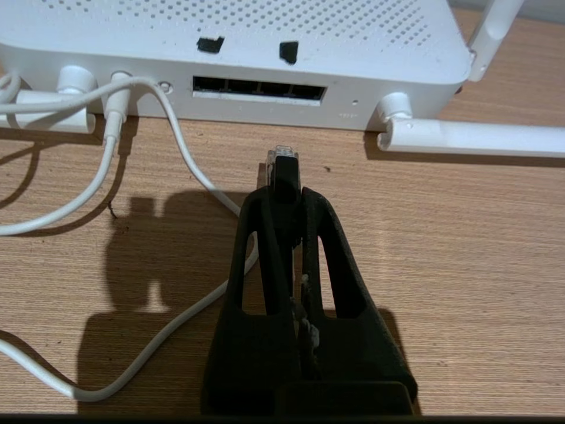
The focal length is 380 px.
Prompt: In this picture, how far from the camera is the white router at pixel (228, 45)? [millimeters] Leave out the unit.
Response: 159

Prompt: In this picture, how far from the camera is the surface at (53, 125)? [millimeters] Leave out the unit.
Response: 142

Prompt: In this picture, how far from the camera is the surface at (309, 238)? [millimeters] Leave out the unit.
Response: 111

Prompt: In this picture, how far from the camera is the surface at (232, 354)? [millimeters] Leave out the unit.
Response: 74

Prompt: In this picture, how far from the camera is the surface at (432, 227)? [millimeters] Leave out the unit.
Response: 174

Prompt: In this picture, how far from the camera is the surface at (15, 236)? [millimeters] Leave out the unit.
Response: 140

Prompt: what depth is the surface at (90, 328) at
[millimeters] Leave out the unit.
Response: 129

